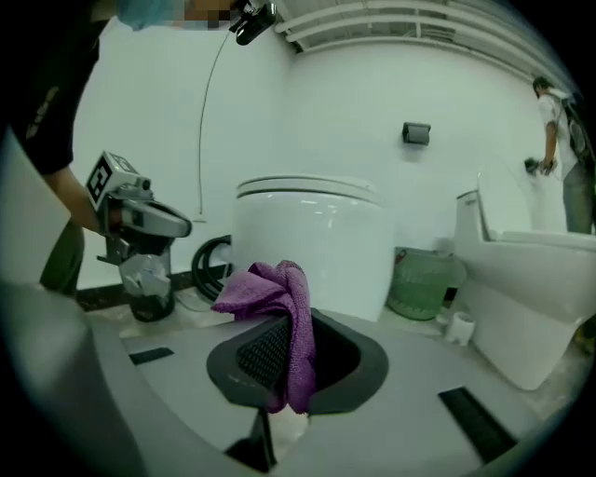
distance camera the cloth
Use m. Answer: 0.099
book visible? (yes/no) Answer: No.
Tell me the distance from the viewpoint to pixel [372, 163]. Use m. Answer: 0.836
